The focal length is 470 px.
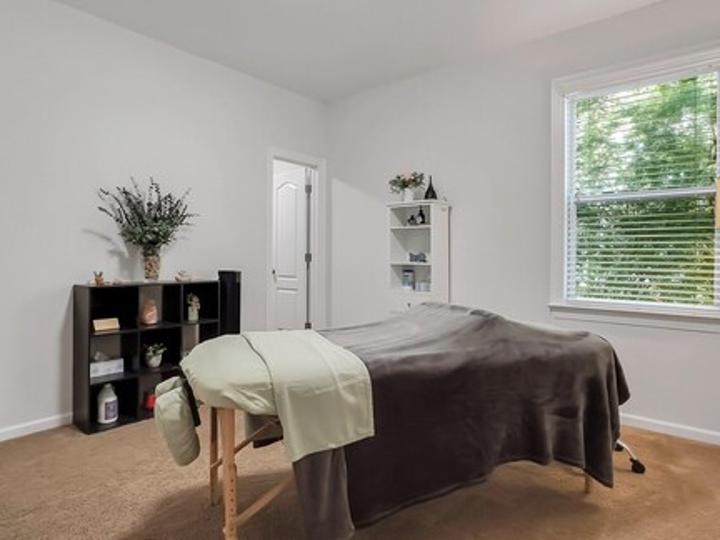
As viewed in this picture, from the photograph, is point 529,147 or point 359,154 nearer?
point 529,147

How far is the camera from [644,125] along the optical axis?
3.16 metres

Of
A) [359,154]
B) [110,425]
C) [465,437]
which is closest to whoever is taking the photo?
[465,437]

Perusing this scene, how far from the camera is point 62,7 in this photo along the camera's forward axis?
117 inches

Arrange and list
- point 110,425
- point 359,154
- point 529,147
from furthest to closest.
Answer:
point 359,154 > point 529,147 > point 110,425

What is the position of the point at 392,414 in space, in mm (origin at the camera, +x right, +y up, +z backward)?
(113, -519, -1696)

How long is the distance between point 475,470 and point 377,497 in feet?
1.43

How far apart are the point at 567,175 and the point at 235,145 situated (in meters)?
2.71

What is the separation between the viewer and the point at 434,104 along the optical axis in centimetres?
409

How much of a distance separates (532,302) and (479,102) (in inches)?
65.5

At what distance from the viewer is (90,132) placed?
312 centimetres

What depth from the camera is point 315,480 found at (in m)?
1.52

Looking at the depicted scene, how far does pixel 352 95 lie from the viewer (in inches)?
185

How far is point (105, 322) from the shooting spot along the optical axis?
9.83ft

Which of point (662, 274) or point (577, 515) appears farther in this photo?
point (662, 274)

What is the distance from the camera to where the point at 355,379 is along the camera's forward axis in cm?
162

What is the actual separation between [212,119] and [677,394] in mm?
3941

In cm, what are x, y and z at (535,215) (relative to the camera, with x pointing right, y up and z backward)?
(131, 41, -355)

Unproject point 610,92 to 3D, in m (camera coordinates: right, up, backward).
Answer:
(1.72, 1.22, -3.27)

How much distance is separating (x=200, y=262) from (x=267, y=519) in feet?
7.68

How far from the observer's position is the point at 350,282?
4689 mm

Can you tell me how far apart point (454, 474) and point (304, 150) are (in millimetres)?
3640

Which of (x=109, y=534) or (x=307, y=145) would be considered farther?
(x=307, y=145)
